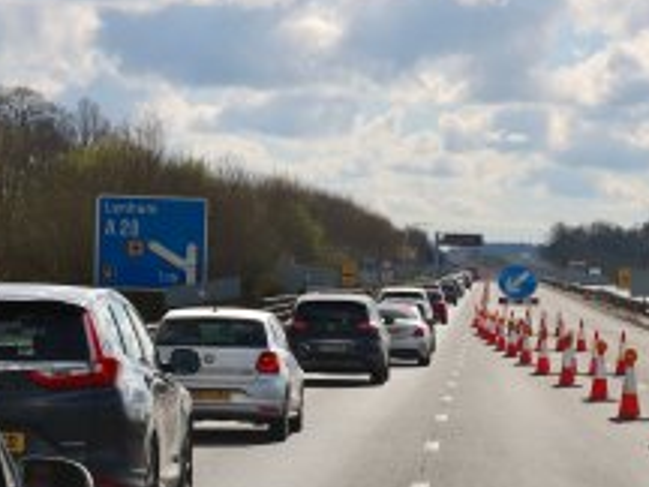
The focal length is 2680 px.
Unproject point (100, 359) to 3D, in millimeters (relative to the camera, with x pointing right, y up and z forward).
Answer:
(-1383, -719, 16717)

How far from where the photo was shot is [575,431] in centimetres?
3267

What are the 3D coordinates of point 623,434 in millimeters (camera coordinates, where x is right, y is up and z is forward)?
(3587, -2290, 31970)

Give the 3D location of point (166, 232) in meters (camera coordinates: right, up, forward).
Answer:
(-3.03, 0.20, 52.03)

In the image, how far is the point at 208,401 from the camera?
2948cm

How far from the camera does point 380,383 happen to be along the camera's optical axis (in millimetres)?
48532

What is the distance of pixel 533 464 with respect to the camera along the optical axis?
26.0 metres

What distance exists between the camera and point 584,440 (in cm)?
3061

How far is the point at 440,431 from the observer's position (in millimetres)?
32171

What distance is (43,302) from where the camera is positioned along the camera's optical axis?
1676 cm

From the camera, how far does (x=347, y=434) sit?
103 ft

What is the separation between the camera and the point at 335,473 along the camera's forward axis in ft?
80.6

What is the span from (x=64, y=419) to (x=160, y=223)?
35566 mm
